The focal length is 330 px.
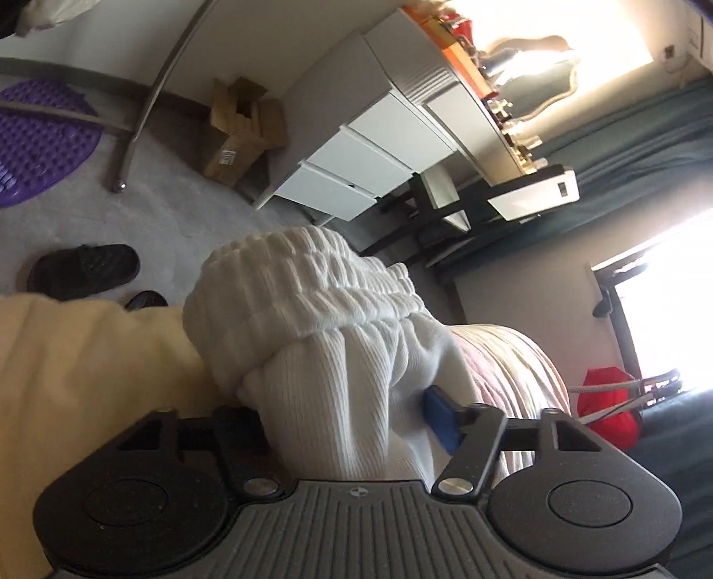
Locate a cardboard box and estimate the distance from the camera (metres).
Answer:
(235, 133), 0.816 metres

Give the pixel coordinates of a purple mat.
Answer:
(40, 142)

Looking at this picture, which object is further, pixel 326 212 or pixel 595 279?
pixel 595 279

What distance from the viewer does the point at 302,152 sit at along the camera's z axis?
89.9 cm

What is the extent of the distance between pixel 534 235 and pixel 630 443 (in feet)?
3.932

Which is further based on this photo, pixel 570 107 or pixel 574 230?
pixel 574 230

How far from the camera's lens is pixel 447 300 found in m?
1.960

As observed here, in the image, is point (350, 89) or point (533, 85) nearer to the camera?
point (350, 89)

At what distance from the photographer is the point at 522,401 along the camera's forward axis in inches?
18.09

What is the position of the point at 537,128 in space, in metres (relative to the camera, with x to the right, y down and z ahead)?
(0.962, -0.987, 1.406)

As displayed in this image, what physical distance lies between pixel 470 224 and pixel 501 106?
61.6 cm

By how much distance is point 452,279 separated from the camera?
1901 mm

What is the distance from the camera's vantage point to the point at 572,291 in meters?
1.530

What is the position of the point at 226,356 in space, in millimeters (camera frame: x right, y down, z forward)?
(-38, 13, 88)

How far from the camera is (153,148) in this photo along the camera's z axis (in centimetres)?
80.8

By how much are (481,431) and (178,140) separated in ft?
3.942

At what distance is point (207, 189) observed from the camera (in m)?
0.928

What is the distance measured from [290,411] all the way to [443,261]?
6.311ft

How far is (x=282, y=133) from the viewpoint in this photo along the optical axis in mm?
941
